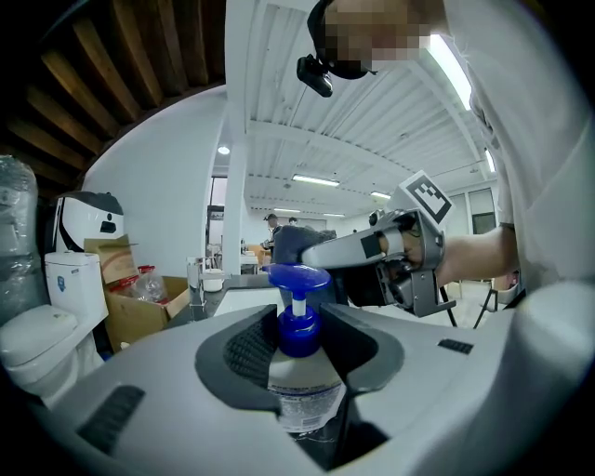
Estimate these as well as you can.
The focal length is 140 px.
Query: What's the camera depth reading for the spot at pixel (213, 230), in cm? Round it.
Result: 598 cm
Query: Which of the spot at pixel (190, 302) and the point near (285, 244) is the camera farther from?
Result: The spot at pixel (190, 302)
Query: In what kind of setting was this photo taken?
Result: The photo was taken indoors, in a bright room with white walls, a pale ribbed ceiling and strip lights.
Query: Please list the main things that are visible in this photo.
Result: A pump dispenser with a blue top, a white toilet, an open cardboard box, a hand-held device with a black-and-white marker, and a person are visible.
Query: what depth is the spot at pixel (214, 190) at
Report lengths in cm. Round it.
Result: 601 cm
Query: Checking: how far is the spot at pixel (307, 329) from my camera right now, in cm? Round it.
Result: 9 cm
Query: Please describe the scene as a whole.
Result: A gripper with dark, curved jaws is positioned around a dispenser with a blue pump top in a bright indoor room. On the left are a white toilet and an open cardboard box containing plastic-wrapped items, beneath a section of dark wooden slats. On the right, a person with a blurred face and light clothing leans in beside a device bearing a black-and-white square marker, and other people can be seen in the background.
